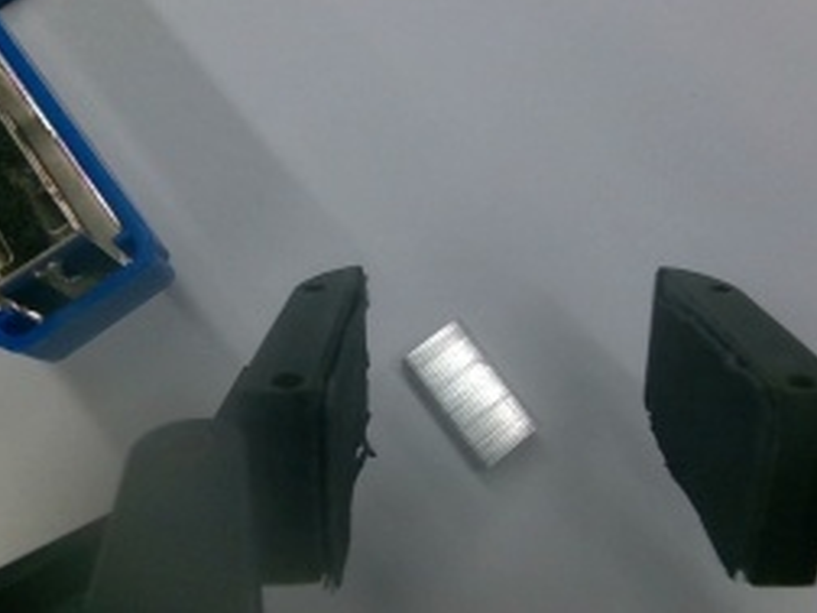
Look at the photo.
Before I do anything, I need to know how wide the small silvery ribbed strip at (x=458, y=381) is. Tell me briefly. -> Just about 0.5 in.
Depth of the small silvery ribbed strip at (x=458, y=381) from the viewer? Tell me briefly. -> Depth: 4.9 in.
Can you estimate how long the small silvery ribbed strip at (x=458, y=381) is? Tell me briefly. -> 0.9 in.
